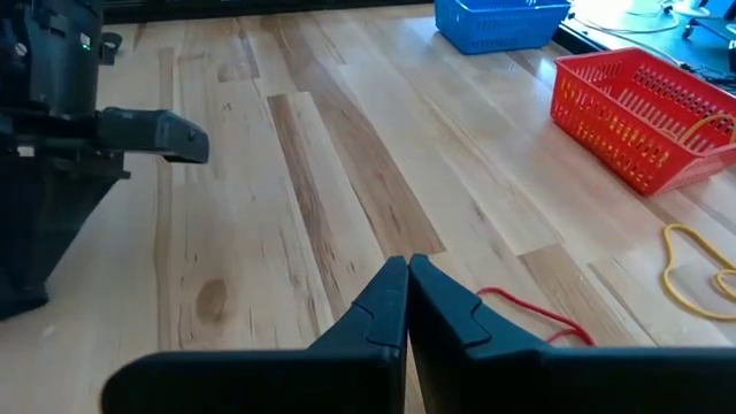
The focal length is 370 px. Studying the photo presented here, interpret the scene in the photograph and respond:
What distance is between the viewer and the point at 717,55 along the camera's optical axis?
8.553 ft

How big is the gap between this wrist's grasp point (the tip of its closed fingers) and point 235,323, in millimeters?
146

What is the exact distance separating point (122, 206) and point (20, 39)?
12.1 centimetres

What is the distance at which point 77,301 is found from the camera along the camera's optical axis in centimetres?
21.5

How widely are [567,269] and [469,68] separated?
0.941ft

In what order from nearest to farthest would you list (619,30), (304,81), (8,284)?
(8,284), (304,81), (619,30)

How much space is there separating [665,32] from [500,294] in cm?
374.5

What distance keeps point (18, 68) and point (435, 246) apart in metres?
0.243

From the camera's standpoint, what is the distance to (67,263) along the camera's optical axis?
231mm

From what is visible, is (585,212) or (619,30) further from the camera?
(619,30)

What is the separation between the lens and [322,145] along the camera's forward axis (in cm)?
32.9

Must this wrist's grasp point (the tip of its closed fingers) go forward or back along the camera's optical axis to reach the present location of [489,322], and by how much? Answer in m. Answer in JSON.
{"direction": "back", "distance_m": 0.043}

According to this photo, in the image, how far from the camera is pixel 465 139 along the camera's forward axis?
349mm

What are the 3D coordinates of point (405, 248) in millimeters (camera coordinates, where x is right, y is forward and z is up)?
(20, 257, -28)

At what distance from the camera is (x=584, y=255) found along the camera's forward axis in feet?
0.863

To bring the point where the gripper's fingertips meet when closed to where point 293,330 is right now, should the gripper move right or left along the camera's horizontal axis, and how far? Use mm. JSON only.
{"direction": "left", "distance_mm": 57}

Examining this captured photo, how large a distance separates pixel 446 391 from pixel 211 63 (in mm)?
448

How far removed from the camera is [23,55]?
17.4cm

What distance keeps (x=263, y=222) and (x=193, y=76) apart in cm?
23.2

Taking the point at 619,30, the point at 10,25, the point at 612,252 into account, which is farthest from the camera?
the point at 619,30

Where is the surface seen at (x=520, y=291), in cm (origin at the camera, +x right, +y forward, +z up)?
(9.3, 23.9, -5.4)

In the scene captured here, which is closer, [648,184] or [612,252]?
[612,252]

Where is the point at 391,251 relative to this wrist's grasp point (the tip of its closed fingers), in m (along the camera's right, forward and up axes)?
(0.000, 0.146, -0.011)

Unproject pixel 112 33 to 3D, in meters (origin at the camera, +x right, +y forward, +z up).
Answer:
(-0.295, 0.413, 0.194)

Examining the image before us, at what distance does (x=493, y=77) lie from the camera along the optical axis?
0.436 meters

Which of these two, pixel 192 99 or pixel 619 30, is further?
pixel 619 30

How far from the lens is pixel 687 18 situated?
2985mm
